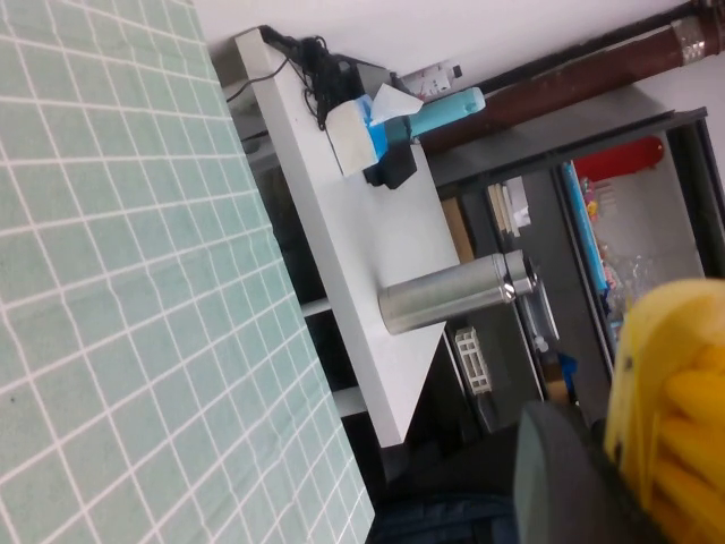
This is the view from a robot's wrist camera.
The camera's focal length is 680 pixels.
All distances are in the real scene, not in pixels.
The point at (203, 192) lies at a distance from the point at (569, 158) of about 1.91 m.
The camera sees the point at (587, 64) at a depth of 2.52 m.
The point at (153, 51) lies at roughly 0.61 m from the camera.
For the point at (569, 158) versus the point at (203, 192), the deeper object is the point at (569, 158).
